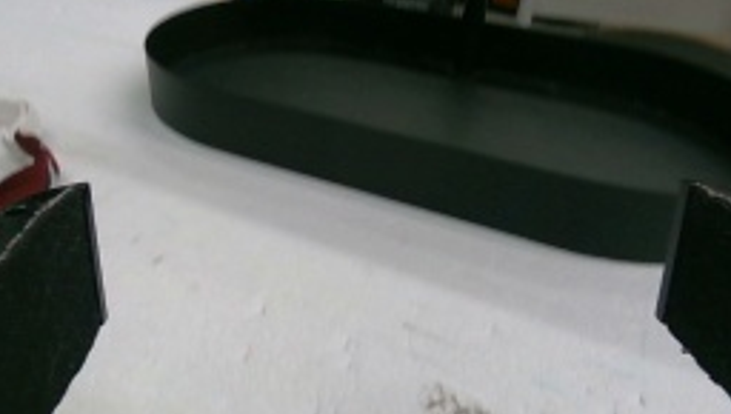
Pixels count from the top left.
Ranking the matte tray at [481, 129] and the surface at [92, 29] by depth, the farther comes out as the surface at [92, 29].
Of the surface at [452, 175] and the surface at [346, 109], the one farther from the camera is the surface at [346, 109].
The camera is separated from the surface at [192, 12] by thirteen inches.
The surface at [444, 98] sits thirteen inches from the camera.
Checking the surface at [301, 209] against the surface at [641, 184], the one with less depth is the surface at [301, 209].
